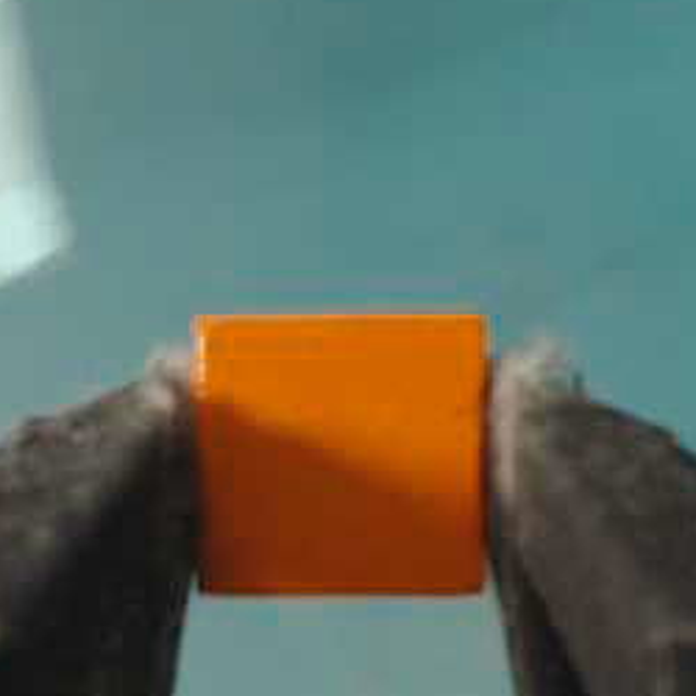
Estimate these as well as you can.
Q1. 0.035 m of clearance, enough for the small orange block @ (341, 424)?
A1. yes

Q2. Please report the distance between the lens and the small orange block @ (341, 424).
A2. Depth: 14.0 cm.

